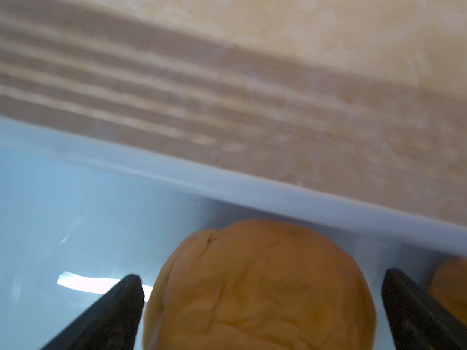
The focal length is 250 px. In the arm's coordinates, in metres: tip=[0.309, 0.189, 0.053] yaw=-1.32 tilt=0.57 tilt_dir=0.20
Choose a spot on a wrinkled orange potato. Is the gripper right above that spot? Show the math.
Wrinkled orange potato: at (259, 316)
Where the gripper would land: (264, 287)
Offset right in the image ~ -0.002 m
Offset up in the image ~ -0.004 m
Image right, in the arm's axes = (cos(yaw), sin(yaw)) = (cos(-1.32), sin(-1.32)) = (0.248, -0.969)
Image up, in the arm's axes = (-sin(yaw), cos(yaw)) = (0.969, 0.248)
Move = offset right * image right + offset up * image up = -0.002 * (0.248, -0.969) + (-0.004) * (0.969, 0.248) = (-0.004, 0.001) m
Goal = tip + move = (0.309, 0.189) + (-0.004, 0.001) = (0.305, 0.190) m
Length of the move = sqrt((-0.004)**2 + 0.001**2) = 0.004 m
Lined up (within 0.02 m)? 0.004 < 0.02, so yes
